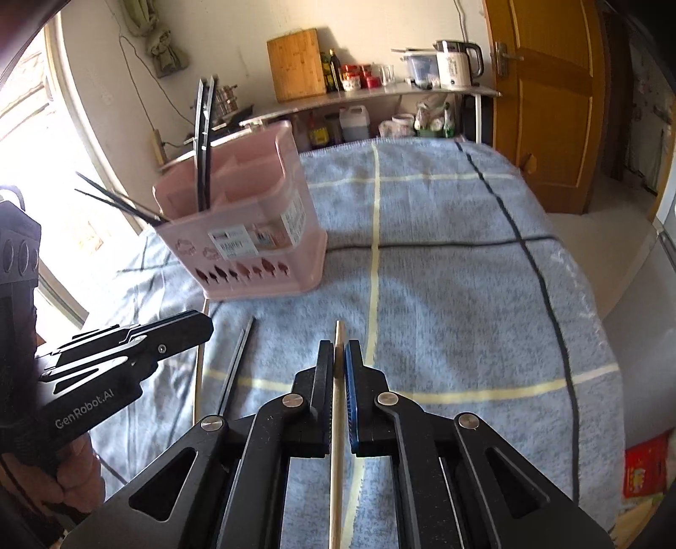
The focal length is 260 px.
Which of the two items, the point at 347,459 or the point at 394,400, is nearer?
the point at 394,400

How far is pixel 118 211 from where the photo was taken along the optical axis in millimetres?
1050

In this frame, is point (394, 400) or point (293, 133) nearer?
point (394, 400)

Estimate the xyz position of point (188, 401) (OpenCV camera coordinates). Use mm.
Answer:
(-137, 110, 195)

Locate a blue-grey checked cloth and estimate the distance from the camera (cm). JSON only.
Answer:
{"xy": [456, 296], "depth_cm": 20.4}

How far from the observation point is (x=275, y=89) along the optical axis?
1.186 meters

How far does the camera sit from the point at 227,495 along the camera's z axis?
0.166 ft

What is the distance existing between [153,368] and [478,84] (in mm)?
1426

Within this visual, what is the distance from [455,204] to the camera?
285mm

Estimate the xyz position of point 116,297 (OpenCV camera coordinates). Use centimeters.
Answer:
(-39.1, 2.4, 34.1)

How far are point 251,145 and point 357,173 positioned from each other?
20.5 cm

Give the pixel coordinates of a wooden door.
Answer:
(545, 101)

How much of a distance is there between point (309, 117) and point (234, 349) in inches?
56.61

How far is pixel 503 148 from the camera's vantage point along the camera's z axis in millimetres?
997

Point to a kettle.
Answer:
[456, 63]

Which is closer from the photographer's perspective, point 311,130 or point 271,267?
point 271,267

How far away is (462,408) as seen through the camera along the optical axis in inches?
5.82

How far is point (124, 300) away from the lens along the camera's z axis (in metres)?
0.326

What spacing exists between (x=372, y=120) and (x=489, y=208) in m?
1.331

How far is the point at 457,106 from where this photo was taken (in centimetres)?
108.1

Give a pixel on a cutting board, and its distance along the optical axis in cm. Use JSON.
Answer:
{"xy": [298, 63], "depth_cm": 105.2}
